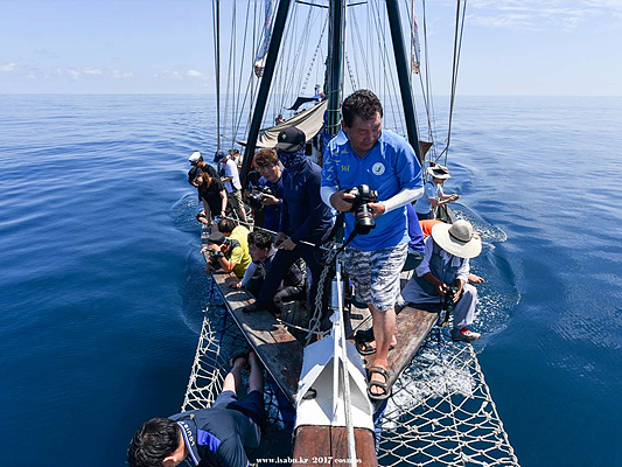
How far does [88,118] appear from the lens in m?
43.6

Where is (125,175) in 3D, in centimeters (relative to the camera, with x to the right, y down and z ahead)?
(-847, -263, 1744)

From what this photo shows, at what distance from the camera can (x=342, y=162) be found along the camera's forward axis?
2.62m

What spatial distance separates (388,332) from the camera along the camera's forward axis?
288 centimetres

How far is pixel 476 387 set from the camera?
4.70 meters

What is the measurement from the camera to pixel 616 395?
4799mm

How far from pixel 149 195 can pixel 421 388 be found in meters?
12.7

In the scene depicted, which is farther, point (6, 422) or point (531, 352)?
point (531, 352)

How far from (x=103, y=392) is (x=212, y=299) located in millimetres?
2443

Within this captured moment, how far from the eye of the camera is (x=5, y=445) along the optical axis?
4.25 m

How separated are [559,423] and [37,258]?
1043 cm

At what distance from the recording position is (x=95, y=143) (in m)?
26.3

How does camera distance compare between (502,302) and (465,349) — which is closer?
(465,349)

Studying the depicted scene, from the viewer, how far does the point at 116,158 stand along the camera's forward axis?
69.8 feet

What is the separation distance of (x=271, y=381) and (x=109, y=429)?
6.81 feet

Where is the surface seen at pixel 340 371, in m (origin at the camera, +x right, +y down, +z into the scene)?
(0.20, 0.93, 2.57)

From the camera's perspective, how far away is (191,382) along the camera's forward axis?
3.95 m

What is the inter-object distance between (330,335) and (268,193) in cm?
267

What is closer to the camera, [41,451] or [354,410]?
[354,410]

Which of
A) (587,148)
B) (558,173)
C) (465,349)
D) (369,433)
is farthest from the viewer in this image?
(587,148)

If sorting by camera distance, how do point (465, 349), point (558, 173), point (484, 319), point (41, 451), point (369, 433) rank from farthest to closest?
point (558, 173), point (484, 319), point (465, 349), point (41, 451), point (369, 433)

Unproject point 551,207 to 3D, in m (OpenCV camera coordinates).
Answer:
(8.11, -0.88, 13.00)

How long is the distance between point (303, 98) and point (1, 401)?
1401cm
